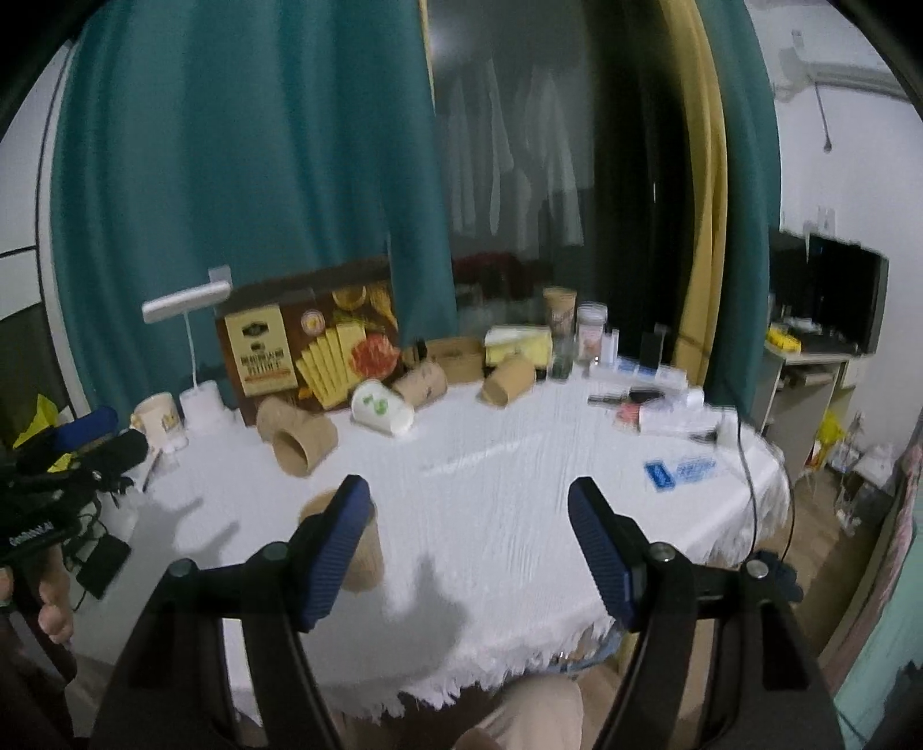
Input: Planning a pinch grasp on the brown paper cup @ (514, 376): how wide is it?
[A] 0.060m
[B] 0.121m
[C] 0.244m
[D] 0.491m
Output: A
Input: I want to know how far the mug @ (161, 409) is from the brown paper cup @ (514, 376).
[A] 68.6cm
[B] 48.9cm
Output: A
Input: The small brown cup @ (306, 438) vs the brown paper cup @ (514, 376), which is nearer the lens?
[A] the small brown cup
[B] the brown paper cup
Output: A
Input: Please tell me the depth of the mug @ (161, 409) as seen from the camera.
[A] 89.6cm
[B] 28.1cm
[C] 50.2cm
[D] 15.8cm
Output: C
